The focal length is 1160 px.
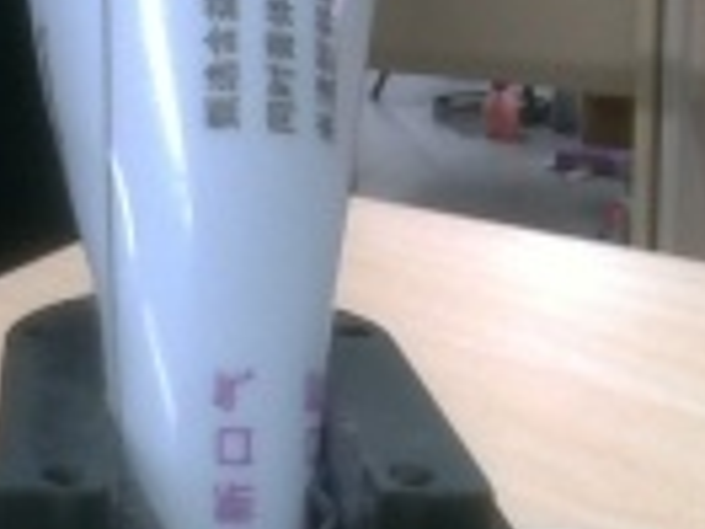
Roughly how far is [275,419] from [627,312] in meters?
0.429

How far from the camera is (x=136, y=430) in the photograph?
87mm

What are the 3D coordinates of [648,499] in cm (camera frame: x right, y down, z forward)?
(8.9, 7.4, 38.7)

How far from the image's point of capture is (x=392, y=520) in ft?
0.254

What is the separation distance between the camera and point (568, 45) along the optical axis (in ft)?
5.746

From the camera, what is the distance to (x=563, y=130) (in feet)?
7.936

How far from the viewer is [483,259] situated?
1.824ft

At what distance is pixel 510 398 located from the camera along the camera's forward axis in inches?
17.59

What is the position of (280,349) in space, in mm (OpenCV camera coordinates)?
(-6, 6, 89)

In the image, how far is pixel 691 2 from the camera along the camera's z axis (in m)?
1.634

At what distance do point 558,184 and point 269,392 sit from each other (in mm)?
2163

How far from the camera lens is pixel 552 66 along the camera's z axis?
5.835 feet

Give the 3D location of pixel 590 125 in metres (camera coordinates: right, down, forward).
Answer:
(0.412, -0.249, 2.278)

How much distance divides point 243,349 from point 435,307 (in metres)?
0.429

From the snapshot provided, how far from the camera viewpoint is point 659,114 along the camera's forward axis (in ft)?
5.544
